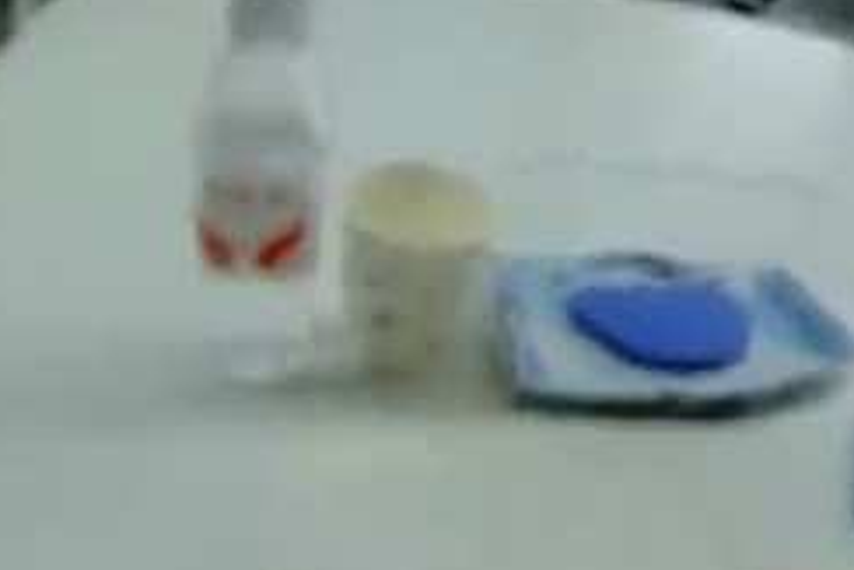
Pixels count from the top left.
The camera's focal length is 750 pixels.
I'm about to grab the paper cup. How wide is it? No need to be exact. Don't use digits.
Fifty-six millimetres
Work out how long the paper cup is. No need to be exact. Don't use digits.
Ninety-nine millimetres
Roughly how far is the tall bottle @ [260, 124] from the blue tissue pack @ [610, 333] in the actual scene? No need to be exact. Don't use digits.
Two hundred eight millimetres
As seen in the photo, which lies farther from the camera: the tall bottle or the paper cup?
The paper cup
Report the depth value at the blue tissue pack @ [610, 333]. No need to be exact. Don't use digits.
Three hundred eighty-three millimetres
